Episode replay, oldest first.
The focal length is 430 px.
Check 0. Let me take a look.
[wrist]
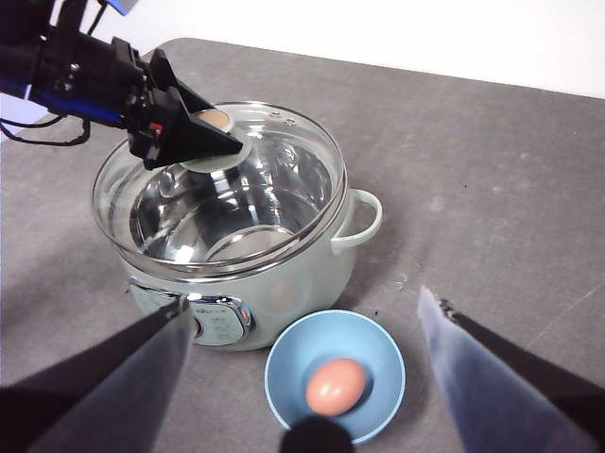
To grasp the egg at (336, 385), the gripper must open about 2 in.
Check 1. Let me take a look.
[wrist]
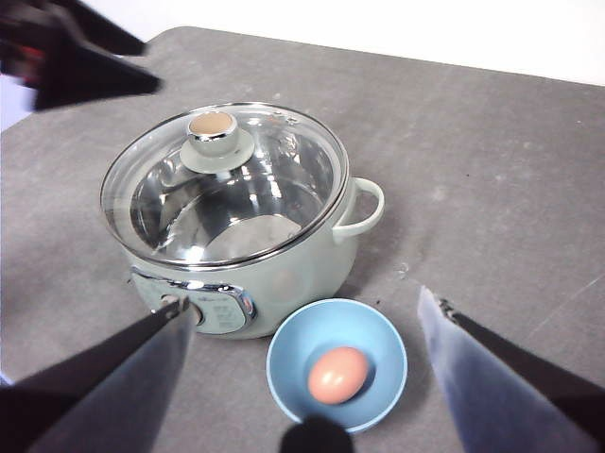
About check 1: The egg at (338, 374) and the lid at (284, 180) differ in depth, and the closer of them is the egg.
